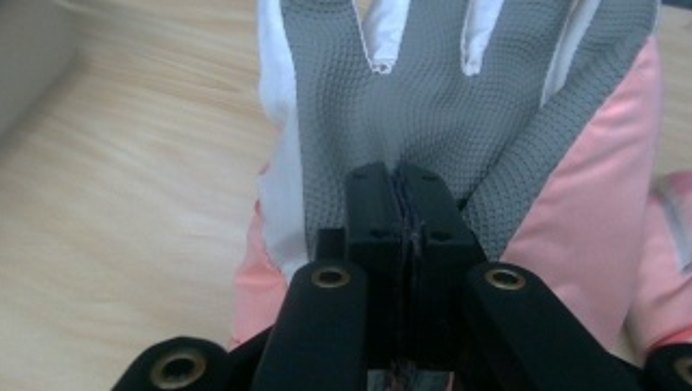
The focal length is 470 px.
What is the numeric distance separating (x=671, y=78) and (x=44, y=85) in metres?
0.41

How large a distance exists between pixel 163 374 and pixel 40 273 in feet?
0.78

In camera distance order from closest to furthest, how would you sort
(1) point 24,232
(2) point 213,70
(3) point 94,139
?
1. (1) point 24,232
2. (3) point 94,139
3. (2) point 213,70

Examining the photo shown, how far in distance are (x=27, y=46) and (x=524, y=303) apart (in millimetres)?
324

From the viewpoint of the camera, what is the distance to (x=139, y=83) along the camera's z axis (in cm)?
31.8

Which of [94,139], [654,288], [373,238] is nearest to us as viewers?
[373,238]

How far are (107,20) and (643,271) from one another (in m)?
0.39

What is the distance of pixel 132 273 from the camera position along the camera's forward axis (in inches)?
9.70

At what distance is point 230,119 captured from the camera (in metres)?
0.30

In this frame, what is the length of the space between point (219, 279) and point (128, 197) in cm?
7.9

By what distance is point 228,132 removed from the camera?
0.29 m

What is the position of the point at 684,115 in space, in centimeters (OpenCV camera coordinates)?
(21.2, -5.0, 29.2)

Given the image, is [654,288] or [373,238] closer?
[373,238]

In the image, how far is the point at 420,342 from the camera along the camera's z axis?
81mm

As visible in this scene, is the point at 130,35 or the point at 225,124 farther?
the point at 130,35

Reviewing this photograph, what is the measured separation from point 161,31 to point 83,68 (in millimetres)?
61

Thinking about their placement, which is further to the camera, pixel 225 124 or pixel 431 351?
pixel 225 124

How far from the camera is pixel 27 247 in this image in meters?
0.26

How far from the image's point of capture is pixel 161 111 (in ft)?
1.00

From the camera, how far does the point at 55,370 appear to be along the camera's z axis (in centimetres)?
22.2

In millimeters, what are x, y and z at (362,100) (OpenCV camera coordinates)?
(4, -27, 131)

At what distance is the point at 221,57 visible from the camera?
1.082 ft

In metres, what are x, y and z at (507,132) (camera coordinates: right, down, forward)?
(0.047, -0.018, 0.136)
